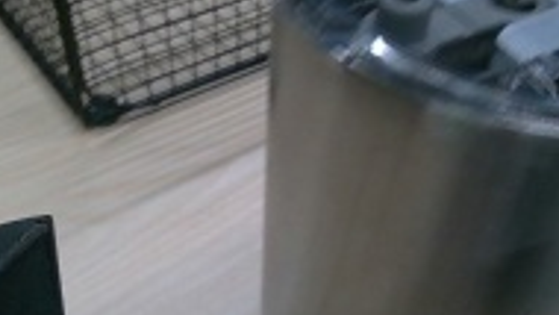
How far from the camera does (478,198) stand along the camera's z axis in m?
0.103

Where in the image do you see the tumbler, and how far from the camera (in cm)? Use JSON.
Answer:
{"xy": [457, 181], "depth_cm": 10.2}

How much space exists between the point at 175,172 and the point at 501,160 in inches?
8.81

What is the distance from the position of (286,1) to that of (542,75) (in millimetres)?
47

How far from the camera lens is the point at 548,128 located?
0.091 m

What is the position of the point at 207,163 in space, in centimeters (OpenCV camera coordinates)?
(-3.4, 0.3, 31.0)

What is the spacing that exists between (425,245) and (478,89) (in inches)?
1.30

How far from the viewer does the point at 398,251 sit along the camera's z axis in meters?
0.118

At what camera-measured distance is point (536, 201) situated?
101 mm

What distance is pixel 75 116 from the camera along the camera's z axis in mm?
329

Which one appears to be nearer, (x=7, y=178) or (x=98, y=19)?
(x=7, y=178)

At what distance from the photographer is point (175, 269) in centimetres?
26.5

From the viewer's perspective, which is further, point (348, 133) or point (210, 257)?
point (210, 257)

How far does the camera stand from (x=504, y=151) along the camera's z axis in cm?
9.5

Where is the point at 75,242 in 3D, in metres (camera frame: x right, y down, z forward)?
(-0.086, 0.036, 0.273)

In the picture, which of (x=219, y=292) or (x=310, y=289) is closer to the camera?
(x=310, y=289)

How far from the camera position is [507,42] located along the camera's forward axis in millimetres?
117
